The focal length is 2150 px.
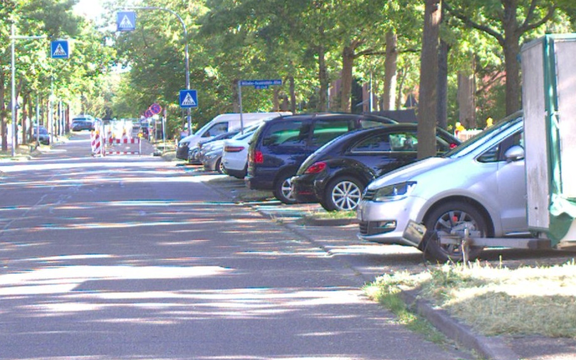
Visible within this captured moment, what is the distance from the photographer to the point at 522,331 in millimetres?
14686

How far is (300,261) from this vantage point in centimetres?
2505

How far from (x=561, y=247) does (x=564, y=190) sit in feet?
2.06

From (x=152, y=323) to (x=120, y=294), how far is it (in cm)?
291

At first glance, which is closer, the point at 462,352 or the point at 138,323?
the point at 462,352

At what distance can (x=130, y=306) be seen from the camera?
1902 centimetres

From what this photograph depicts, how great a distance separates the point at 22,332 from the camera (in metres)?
16.7

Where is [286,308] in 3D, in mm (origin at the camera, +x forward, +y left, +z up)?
(18664, 16, -1099)

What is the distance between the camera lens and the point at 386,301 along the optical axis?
18.9 meters

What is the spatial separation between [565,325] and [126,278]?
8.16 meters

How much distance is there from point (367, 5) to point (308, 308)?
28192mm

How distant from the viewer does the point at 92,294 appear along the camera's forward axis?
20.1 m

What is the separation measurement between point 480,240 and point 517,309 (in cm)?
481

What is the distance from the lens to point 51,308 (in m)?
18.6

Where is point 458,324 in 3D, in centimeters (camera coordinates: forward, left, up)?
(1625, -127, -107)

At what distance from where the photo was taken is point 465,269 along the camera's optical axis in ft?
68.6

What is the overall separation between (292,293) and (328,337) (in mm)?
4225

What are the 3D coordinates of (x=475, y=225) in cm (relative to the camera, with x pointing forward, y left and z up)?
(2077, -179, -44)

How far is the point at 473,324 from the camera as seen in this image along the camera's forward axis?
15885mm
